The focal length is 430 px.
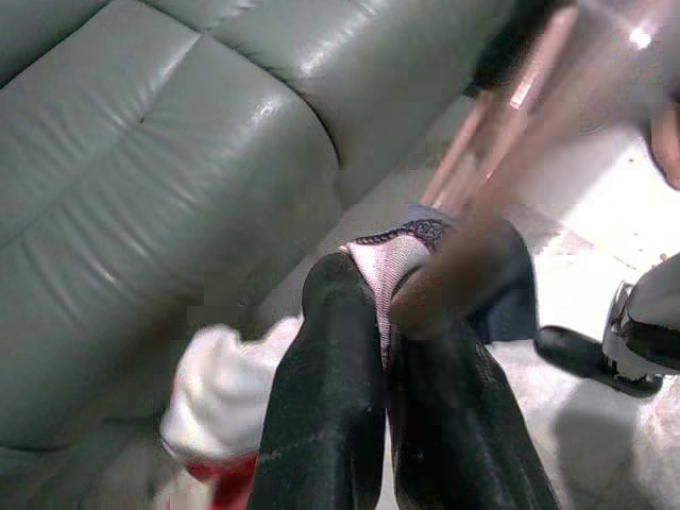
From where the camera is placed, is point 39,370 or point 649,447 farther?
point 649,447

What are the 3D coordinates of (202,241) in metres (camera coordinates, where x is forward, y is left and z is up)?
(0.507, 0.167, 0.016)

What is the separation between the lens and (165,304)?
50.9 centimetres

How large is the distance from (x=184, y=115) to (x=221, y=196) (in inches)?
5.07

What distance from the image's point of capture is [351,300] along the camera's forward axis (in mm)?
73

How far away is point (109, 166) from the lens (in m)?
0.542

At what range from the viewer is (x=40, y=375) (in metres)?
0.466

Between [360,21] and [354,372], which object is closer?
[354,372]

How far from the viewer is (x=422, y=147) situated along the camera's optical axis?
922 mm

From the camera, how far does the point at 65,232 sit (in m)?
0.509

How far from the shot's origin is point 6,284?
497 millimetres

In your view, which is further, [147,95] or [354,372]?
[147,95]

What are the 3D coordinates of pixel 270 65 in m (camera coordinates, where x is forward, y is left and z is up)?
(0.542, 0.092, 0.244)

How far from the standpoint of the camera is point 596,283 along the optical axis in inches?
28.99

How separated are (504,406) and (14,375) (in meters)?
0.562

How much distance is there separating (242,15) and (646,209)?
76.4cm

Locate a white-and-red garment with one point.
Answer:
(218,393)

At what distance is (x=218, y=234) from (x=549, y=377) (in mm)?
568
